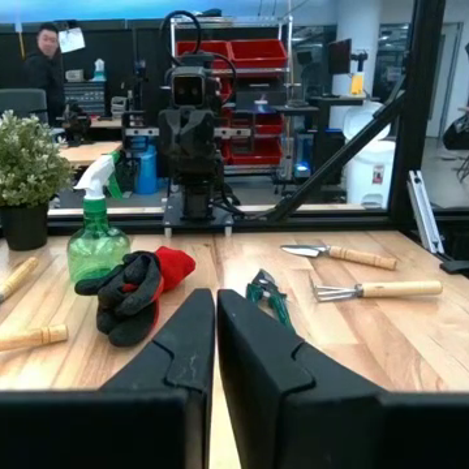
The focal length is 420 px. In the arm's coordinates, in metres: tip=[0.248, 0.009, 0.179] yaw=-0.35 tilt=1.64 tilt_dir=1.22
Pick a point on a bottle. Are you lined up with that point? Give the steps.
Bottle: at (98, 245)
Where the gripper would land if lowered vertically: below the image
Offset right in the image ≈ -0.110 m
Offset up in the image ≈ 0.400 m
Image right, in the arm's axes = (cos(yaw), sin(yaw)) = (cos(-0.35), sin(-0.35)) = (0.939, -0.343)
Image up, in the arm's axes = (-sin(yaw), cos(yaw)) = (0.343, 0.939)
Move = offset right × image right + offset up × image up = -0.110 × (0.939, -0.343) + 0.400 × (0.343, 0.939) = (0.034, 0.413) m
Target = tip + move = (0.248, 0.009) + (0.034, 0.413) = (0.282, 0.422) m
Length of the move = √(0.034² + 0.413²) = 0.414 m
Lined up (within 0.02 m)? 0.414 ≥ 0.02, so no
